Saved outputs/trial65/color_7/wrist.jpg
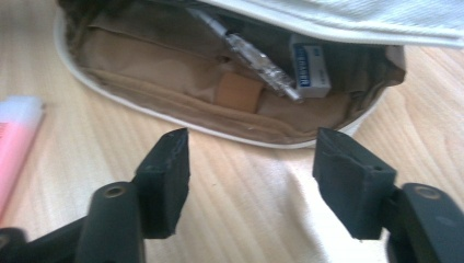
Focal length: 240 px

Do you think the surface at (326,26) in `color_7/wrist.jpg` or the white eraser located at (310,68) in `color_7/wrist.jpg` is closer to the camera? surface at (326,26) in `color_7/wrist.jpg`
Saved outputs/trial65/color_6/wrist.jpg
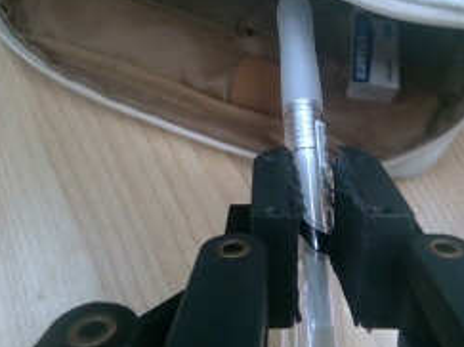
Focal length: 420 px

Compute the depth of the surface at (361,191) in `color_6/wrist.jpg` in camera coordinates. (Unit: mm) 78
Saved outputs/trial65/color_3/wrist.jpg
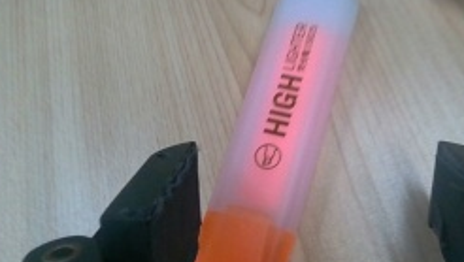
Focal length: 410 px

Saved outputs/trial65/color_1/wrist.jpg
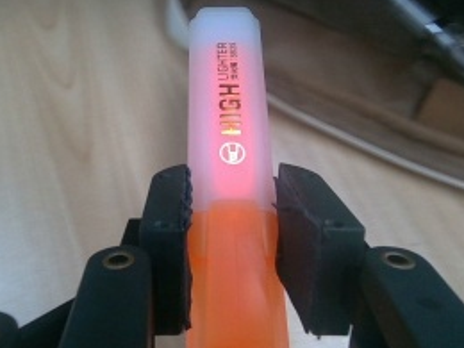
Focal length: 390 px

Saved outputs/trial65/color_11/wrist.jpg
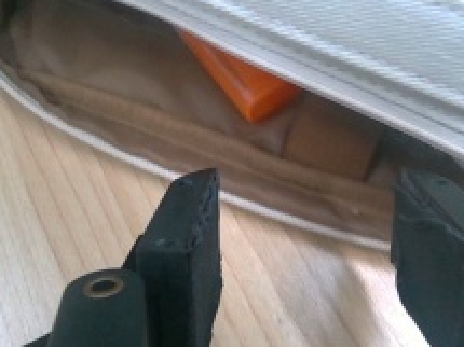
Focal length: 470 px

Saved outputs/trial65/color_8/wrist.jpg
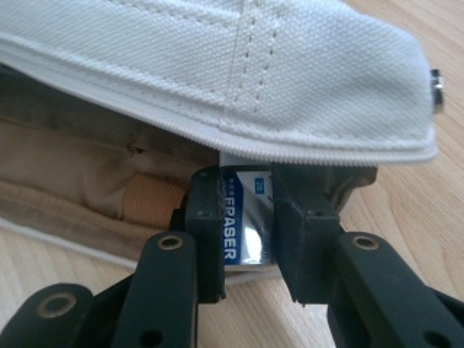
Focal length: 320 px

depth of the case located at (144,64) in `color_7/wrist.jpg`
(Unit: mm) 163
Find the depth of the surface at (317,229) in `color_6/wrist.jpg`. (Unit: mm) 88
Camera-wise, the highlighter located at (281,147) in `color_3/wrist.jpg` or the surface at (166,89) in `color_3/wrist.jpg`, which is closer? highlighter located at (281,147) in `color_3/wrist.jpg`
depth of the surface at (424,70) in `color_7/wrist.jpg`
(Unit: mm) 155
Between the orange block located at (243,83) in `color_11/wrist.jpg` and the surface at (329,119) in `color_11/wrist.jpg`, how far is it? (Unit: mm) 28
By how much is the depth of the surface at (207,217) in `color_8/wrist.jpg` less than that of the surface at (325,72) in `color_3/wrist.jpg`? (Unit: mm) 41
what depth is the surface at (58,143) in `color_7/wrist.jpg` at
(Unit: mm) 151
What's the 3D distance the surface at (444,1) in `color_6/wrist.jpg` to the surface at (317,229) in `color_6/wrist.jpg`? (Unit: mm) 61
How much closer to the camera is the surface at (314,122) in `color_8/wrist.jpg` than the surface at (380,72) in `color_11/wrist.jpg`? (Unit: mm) 31
